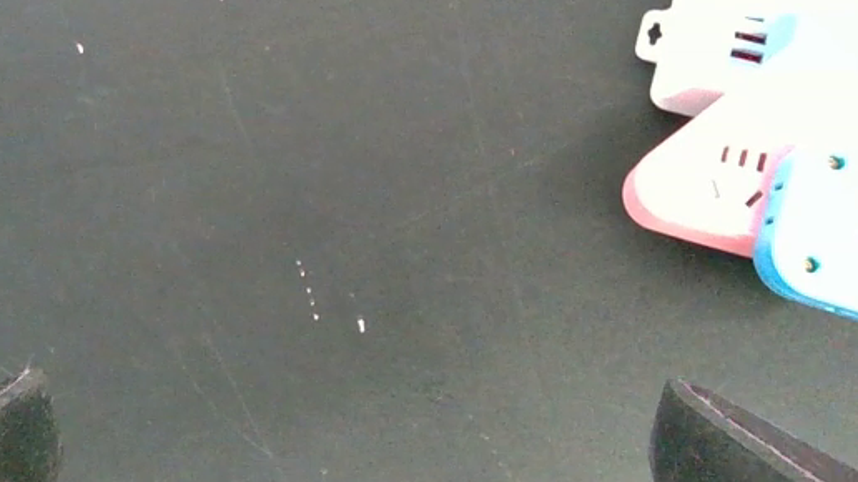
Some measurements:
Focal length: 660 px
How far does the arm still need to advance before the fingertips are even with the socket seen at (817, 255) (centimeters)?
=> The socket seen at (817, 255) is 11.0 centimetres ahead.
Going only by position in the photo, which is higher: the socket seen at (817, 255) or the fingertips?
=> In the photo, the socket seen at (817, 255) appears higher than the fingertips.
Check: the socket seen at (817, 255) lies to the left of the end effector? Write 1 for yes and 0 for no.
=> 0
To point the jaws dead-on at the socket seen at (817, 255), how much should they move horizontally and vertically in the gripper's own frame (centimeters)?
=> The gripper should go 14.9 centimetres to the right and 3.7 centimetres down.
